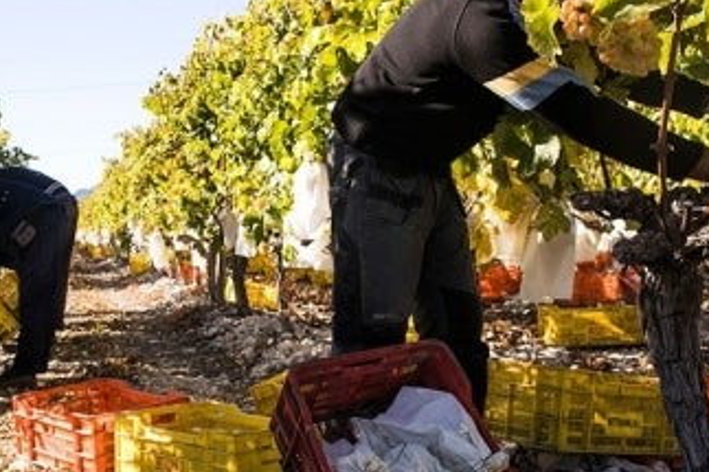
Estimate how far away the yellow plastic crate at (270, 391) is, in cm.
587.1
